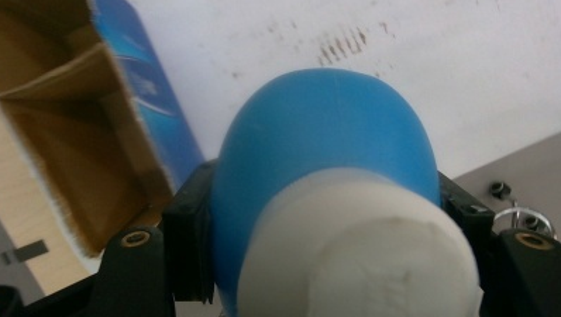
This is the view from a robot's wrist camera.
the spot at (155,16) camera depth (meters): 0.393
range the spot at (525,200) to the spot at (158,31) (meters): 0.586
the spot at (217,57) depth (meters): 0.405
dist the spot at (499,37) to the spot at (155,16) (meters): 0.472
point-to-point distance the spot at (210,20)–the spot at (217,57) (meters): 0.047
